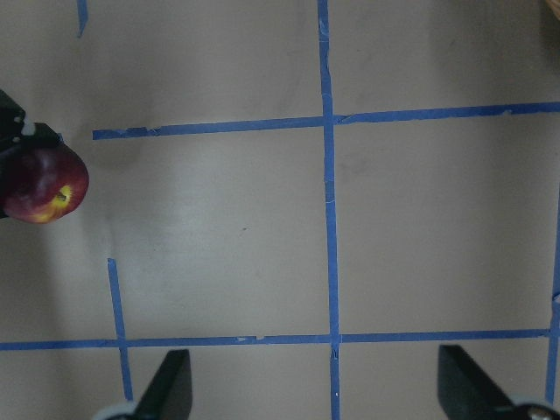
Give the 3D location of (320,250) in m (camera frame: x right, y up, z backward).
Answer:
(0.042, -0.044, -0.439)

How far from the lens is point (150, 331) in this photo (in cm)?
46.9

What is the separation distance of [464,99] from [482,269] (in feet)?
0.584

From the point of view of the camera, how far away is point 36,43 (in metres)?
0.419

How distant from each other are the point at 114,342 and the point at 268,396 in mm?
190

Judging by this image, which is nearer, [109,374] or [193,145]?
[193,145]

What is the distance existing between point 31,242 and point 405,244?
0.415 m

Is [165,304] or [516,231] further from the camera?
[165,304]

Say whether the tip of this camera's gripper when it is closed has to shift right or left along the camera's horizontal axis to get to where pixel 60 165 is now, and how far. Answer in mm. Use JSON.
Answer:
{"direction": "left", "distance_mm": 202}

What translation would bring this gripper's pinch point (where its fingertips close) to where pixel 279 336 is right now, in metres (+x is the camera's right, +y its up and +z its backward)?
(-0.014, -0.085, -0.300)

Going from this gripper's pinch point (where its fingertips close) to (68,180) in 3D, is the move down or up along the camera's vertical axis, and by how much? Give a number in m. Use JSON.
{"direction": "up", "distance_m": 0.083}

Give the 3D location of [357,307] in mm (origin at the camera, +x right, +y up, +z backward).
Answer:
(83, -107, -448)

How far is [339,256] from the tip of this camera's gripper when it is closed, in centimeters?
28.4

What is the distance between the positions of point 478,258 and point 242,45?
329mm

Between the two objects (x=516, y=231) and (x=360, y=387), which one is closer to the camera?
(x=516, y=231)

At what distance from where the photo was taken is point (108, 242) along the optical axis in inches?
17.81

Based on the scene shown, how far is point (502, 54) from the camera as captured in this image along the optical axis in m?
0.393

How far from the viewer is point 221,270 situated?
45.0 centimetres

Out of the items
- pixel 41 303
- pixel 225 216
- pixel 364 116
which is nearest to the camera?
pixel 364 116

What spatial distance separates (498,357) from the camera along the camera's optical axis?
44.9 cm

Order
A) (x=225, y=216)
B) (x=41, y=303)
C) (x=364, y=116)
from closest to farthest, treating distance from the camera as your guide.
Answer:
1. (x=364, y=116)
2. (x=225, y=216)
3. (x=41, y=303)

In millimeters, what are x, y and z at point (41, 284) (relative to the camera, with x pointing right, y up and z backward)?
(-276, -86, -467)

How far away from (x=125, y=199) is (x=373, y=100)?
0.923 feet

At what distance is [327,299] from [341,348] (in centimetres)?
6.0

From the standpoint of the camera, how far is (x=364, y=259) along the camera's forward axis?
0.438 metres

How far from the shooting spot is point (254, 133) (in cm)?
42.1

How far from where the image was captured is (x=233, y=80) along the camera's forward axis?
413mm
